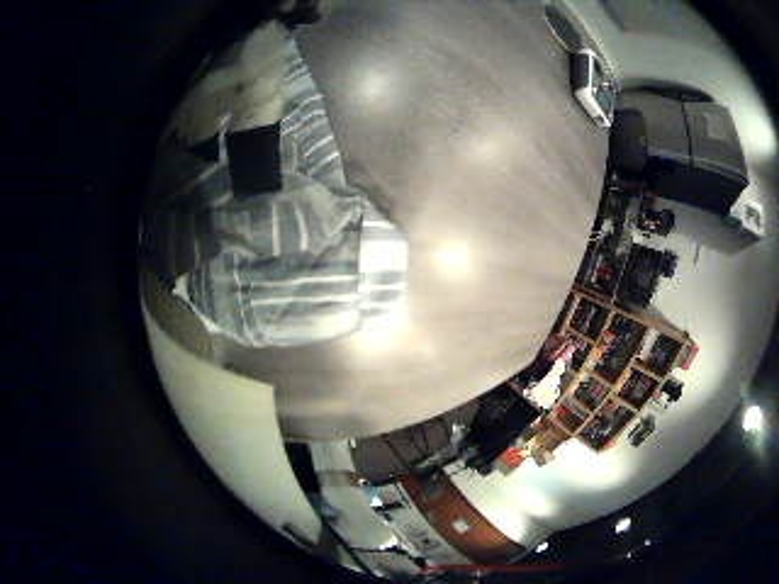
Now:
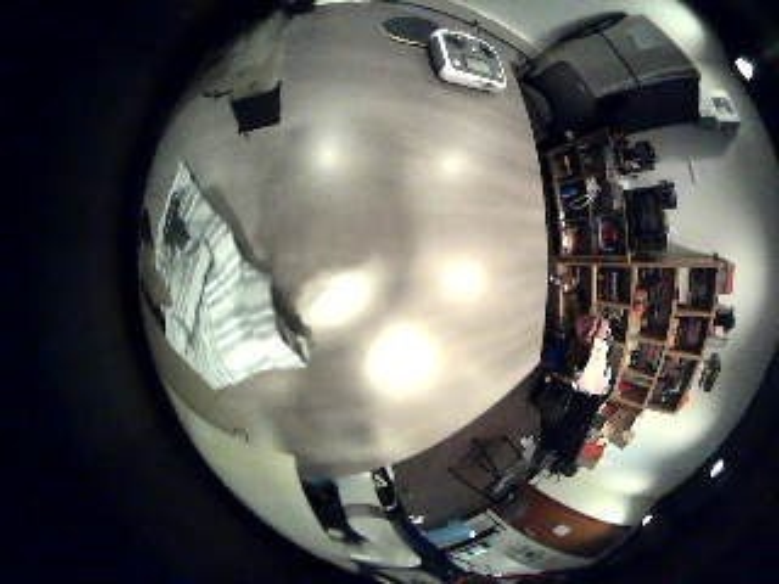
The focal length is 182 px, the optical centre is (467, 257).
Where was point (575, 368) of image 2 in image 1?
[532, 377]
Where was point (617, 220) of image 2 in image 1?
[614, 264]
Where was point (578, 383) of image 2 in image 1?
[530, 391]
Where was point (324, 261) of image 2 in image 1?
[447, 217]
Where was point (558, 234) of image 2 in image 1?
hidden
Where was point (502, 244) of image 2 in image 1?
[559, 257]
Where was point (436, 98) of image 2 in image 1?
[567, 110]
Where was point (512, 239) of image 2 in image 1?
[565, 255]
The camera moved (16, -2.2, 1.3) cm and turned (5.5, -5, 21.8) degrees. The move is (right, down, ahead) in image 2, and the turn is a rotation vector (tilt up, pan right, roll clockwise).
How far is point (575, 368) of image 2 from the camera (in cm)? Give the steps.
In image 1: (532, 377)
Lens distortion: too large to triangulate
Depth by eye ≈ 104.4 cm
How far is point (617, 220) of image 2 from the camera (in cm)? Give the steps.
In image 1: (614, 264)
Lens distortion: too large to triangulate
Depth by eye ≈ 145.5 cm
